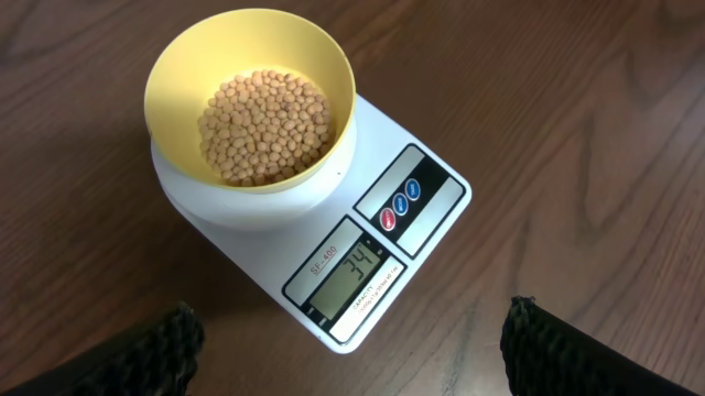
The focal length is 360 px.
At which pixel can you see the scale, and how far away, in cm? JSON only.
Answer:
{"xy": [375, 131], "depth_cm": 26.7}

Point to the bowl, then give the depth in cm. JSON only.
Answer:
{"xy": [181, 66], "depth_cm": 21.9}

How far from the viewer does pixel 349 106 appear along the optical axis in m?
0.208

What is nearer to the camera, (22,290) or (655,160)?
(22,290)

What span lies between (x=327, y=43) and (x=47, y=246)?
9.66 inches

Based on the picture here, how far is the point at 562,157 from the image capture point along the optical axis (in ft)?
0.961

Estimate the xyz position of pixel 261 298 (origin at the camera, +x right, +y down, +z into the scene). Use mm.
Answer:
(-66, 70, 250)

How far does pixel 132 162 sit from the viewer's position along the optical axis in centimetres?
27.7

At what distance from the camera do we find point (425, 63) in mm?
316

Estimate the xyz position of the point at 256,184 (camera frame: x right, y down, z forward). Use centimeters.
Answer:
(-6.3, -0.9, 22.6)

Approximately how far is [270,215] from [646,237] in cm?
28.5

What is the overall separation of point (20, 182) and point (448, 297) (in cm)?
33.2

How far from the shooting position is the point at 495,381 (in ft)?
0.785

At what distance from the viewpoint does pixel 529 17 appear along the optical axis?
1.106ft

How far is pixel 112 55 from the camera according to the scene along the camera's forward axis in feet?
1.005

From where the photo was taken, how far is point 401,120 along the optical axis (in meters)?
0.297

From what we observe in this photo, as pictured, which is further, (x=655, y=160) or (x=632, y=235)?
(x=655, y=160)

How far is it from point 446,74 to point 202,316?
10.80 inches

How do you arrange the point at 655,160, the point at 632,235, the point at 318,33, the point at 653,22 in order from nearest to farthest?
the point at 318,33, the point at 632,235, the point at 655,160, the point at 653,22
